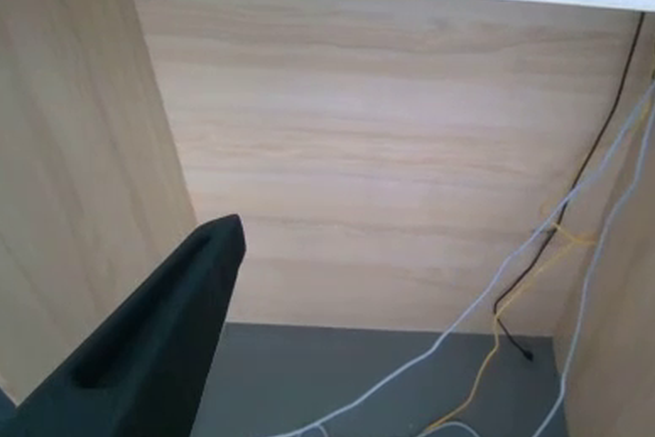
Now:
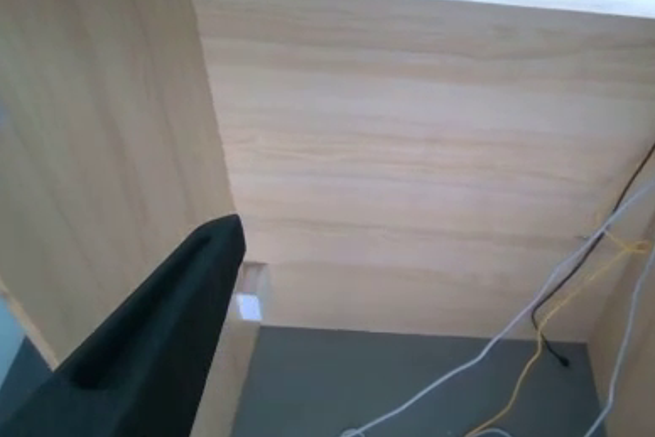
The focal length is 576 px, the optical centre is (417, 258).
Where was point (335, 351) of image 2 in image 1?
[299, 347]
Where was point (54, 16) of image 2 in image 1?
out of view
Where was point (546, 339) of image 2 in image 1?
[508, 334]
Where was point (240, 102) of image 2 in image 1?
[188, 99]
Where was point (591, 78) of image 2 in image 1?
[532, 71]
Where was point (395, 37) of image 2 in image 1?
[336, 34]
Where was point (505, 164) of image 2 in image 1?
[454, 158]
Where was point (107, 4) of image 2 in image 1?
[28, 1]
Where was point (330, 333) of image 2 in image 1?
[294, 329]
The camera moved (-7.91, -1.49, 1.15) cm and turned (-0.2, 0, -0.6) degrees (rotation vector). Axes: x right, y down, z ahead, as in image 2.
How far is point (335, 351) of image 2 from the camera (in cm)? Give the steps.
Same point in image 1: (299, 347)
Lens distortion: small
Without the rotation = (299, 347) rotated by (0.2, 0, 0.6) degrees = (298, 344)
Shift in x = 298 - 335 = -37 px
Pixels from centre = 298 - 417 = -119 px
Depth = (focal length × move right - pixels from centre × move ahead) / shift = (576 × (-7.91) - (-119) × 1.15) / (-37) = (-4556.16 - (-136.85)) / (-37) = -4419.31 / (-37) = 119.4 cm
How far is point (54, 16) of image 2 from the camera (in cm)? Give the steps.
Same point in image 1: out of view, so can't triangulate
Depth by eye ≈ 46.7 cm
